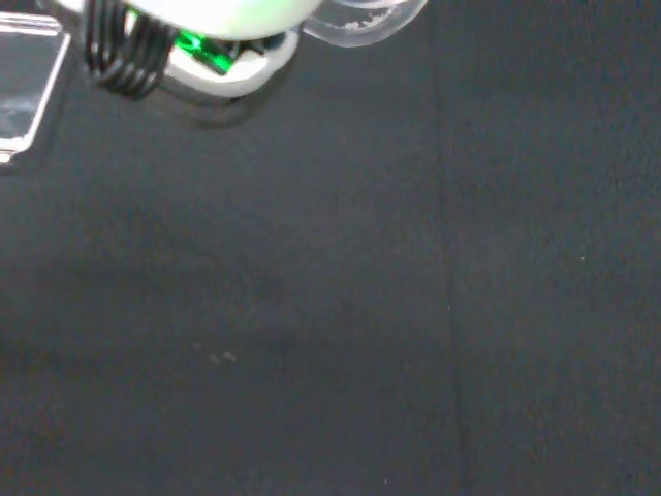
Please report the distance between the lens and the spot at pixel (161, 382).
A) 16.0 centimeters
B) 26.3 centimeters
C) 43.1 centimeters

B)

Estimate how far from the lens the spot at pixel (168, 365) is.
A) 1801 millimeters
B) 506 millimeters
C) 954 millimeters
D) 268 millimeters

D)

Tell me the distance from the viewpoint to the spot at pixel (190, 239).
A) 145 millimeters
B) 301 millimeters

B)

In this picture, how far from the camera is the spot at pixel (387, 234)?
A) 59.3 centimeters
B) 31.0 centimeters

B)

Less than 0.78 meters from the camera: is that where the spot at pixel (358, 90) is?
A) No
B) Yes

B)

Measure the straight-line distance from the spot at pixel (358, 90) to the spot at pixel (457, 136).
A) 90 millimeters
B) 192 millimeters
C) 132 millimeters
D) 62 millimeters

D)

